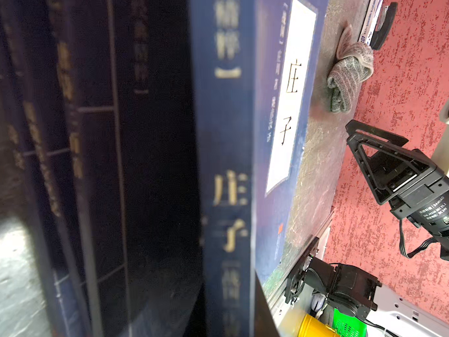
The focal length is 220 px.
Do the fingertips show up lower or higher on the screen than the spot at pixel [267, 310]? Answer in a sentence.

The fingertips are higher in the camera image.

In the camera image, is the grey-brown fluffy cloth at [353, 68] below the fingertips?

No.

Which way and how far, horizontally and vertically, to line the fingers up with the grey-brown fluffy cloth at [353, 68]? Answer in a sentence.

Aligning the claw with the grey-brown fluffy cloth in the tool frame takes 8.2 in to the right and 1.3 in up.

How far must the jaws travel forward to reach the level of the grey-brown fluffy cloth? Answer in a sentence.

Looking down the gripper's axis, the fingertips are behind the grey-brown fluffy cloth by 12.8 in.

